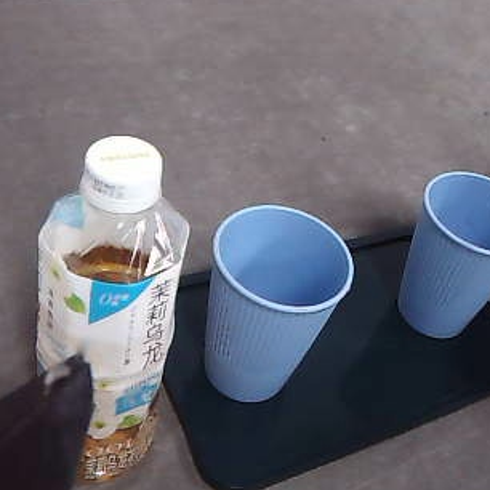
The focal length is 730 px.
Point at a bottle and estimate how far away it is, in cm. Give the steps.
Location: (112, 237)
Edges: (38, 297), (171, 319)
Size in the image = sqrt((171 - 38)^2 + (319 - 297)^2) = 135 px
Physical size: about 5.7 cm
Depth = focal length * physical size / size in the image = 730 * 5.7 / 135 = 30.8 cm
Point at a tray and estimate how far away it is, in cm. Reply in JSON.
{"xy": [372, 380], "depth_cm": 50.3}
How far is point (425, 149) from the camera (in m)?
0.745
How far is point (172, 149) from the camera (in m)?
0.640
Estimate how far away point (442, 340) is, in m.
0.549
